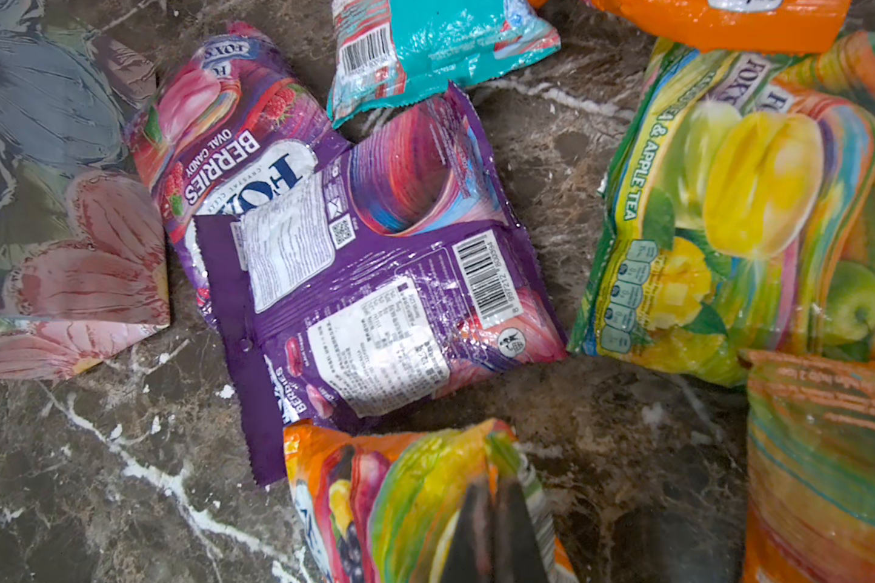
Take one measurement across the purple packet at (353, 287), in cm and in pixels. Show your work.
Real span: about 15.9 cm
Endpoints: (224, 342), (515, 218)
Span in pixels = sqrt((515 - 224)^2 + (342 - 218)^2) = 316 px
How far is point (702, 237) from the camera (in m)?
0.138
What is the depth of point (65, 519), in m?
0.274
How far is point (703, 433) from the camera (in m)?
0.156
